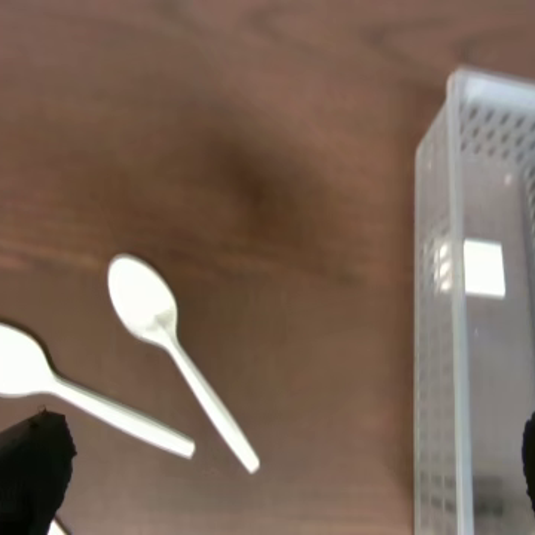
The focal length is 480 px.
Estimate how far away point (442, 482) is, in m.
0.29
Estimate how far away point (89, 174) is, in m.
0.36
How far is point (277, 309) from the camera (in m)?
0.36
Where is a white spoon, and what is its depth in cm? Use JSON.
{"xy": [141, 294], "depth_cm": 33.9}
